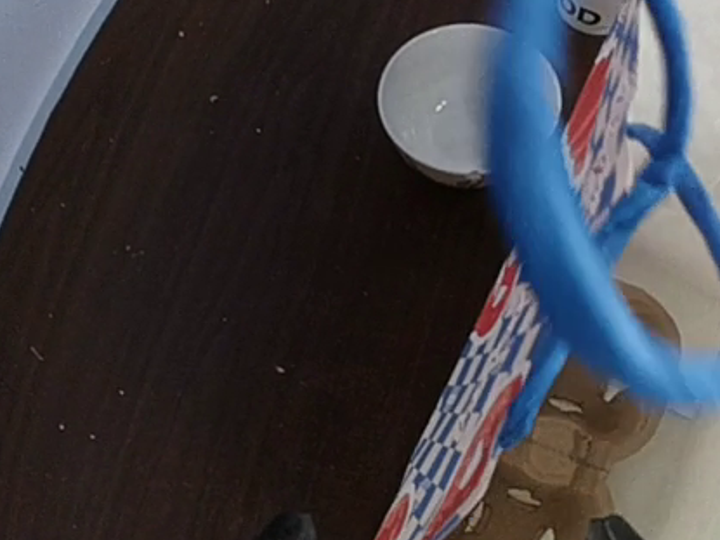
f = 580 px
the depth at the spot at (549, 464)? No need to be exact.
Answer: 0.31 metres
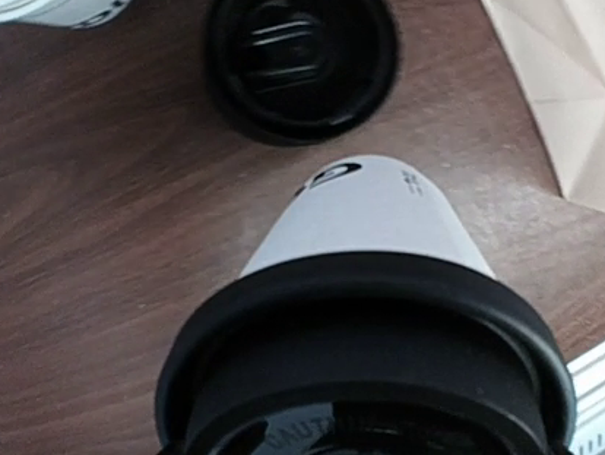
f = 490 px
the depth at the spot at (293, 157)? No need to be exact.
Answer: 0.28 metres
